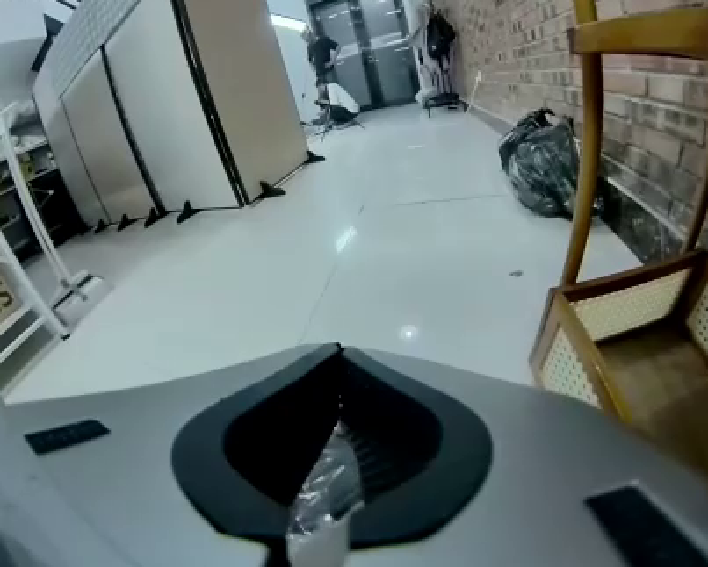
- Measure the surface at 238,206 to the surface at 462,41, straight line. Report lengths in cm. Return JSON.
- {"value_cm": 247.4}
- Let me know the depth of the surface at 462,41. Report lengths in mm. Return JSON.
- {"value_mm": 1688}
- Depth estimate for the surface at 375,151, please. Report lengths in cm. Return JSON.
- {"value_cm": 170.2}
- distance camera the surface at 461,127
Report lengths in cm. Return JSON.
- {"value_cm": 183.0}
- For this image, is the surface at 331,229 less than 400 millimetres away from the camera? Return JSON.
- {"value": false}
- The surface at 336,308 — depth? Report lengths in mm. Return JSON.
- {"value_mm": 617}
